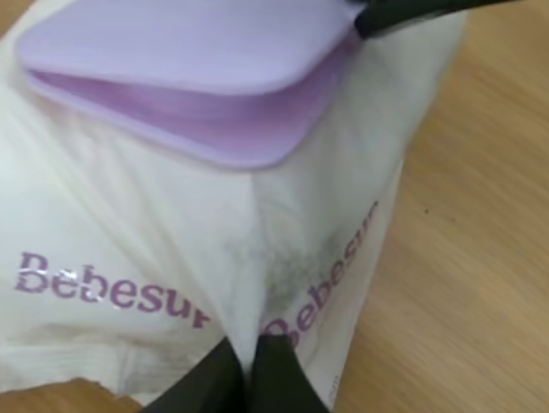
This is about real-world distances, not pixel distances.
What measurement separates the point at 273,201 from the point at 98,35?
0.055 metres

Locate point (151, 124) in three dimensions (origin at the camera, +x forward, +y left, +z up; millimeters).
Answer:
(120, 27, 18)

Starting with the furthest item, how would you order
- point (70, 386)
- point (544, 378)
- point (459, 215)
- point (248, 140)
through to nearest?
point (459, 215) → point (544, 378) → point (70, 386) → point (248, 140)

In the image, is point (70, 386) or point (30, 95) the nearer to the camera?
point (30, 95)

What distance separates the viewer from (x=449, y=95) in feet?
0.895

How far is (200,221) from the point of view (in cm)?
11.7

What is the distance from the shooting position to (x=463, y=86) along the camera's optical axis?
0.280 metres

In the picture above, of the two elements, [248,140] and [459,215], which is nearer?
[248,140]

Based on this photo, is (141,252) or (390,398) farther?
(390,398)

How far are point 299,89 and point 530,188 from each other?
0.171m

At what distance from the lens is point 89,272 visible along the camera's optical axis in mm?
123

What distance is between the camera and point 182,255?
0.385 ft

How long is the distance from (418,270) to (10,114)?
0.153 meters

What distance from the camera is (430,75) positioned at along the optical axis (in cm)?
16.2

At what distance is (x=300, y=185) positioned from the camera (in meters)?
0.124

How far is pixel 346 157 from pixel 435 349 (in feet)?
0.315

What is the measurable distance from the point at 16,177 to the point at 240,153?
0.053 metres

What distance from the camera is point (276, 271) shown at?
0.392 feet

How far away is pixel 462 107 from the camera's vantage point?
0.269 metres

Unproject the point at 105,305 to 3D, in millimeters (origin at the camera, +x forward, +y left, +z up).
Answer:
(124, 39, -23)

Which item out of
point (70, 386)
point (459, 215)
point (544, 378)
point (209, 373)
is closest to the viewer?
point (209, 373)

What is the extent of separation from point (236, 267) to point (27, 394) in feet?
0.283

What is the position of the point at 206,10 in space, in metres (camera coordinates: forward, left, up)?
(0.130, 0.016, 0.048)
